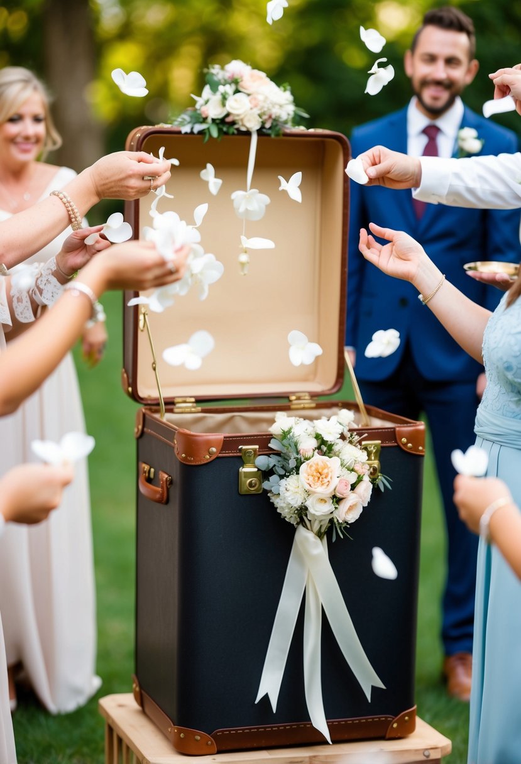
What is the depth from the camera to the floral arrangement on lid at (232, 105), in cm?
246.7
